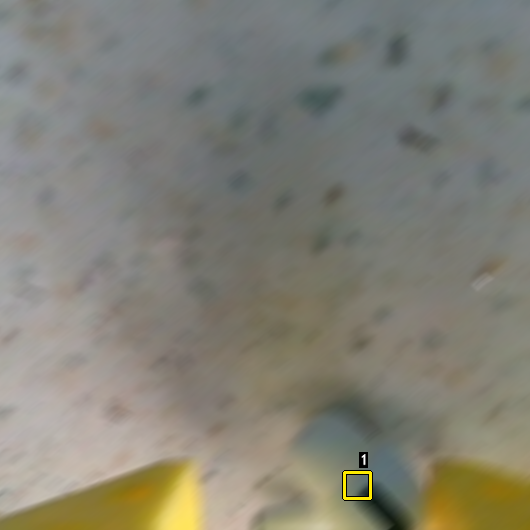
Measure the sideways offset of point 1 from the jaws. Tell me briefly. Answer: Probably 0.6 cm right.
